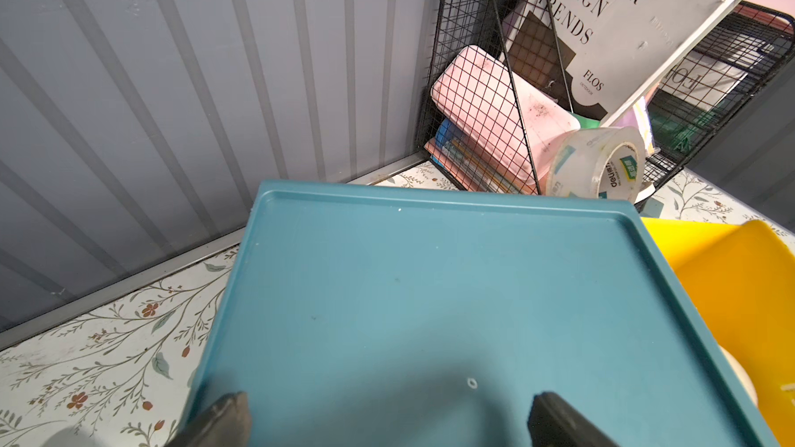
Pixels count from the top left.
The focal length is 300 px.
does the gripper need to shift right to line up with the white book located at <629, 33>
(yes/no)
Yes
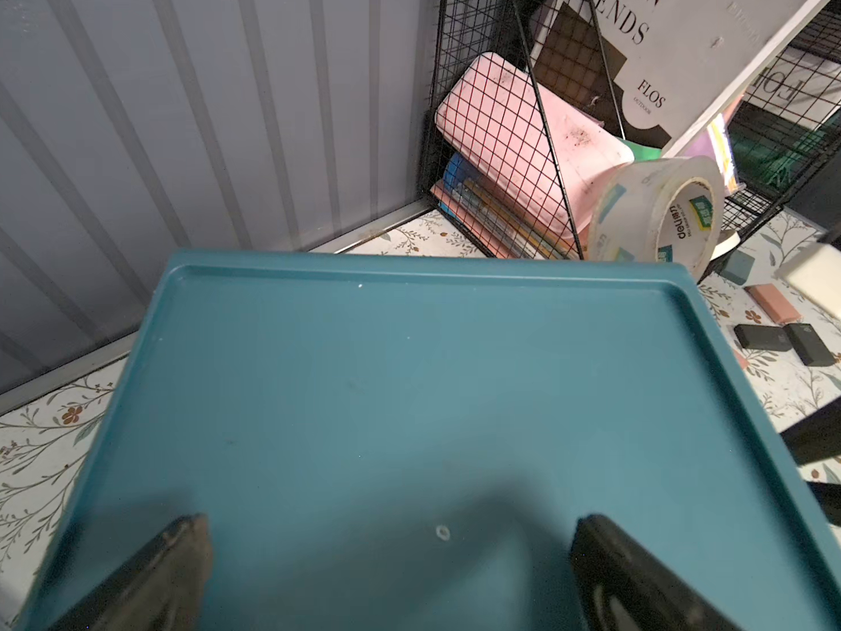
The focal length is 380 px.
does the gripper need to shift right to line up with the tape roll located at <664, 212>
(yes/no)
Yes
